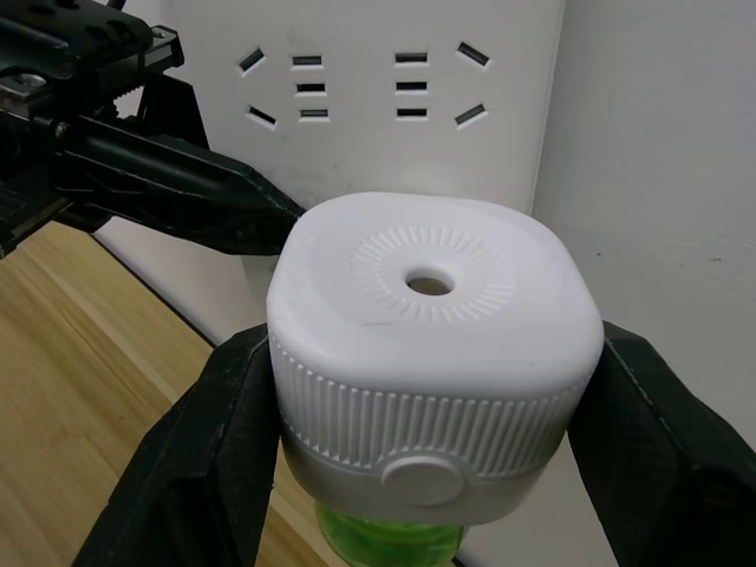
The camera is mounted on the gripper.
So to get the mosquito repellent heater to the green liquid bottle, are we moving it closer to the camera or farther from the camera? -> Farther.
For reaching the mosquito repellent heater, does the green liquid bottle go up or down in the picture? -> Up.
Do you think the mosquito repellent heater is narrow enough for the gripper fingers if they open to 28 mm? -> No.
